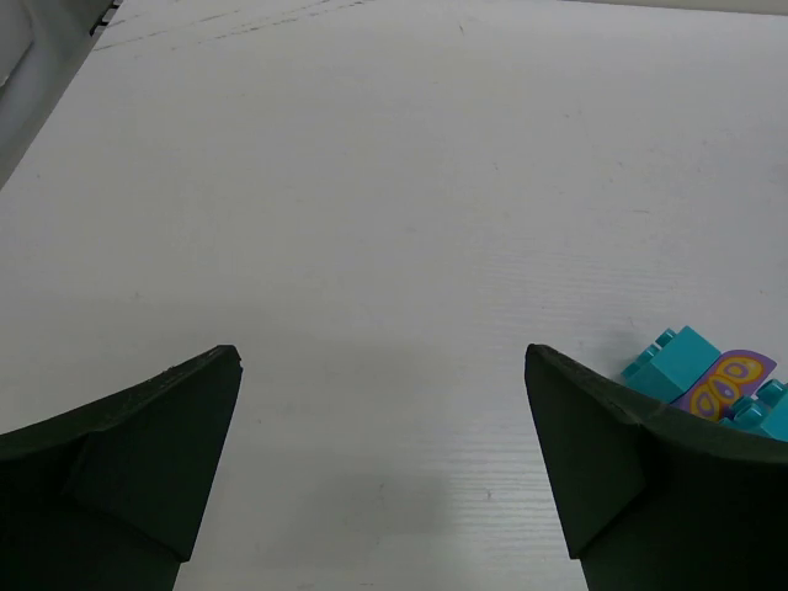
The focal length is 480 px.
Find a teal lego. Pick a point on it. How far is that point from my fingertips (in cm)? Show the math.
Where the fingertips would meet: pixel (378, 355), depth ≈ 14.9 cm
Teal lego: pixel (671, 363), depth ≈ 21.1 cm
Forward = object depth − fingertip depth = 21.1 − 14.9 = 6.2 cm
Right of the fingertips ≈ 12.7 cm
Down from the fingertips ≈ 1.1 cm
Straight-line distance = √(forward² + right² + down²) = √(6.2² + 12.7² + 1.1²) = 14.2 cm
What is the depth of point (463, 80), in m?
0.369
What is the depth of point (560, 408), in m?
0.118
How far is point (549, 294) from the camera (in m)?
0.265
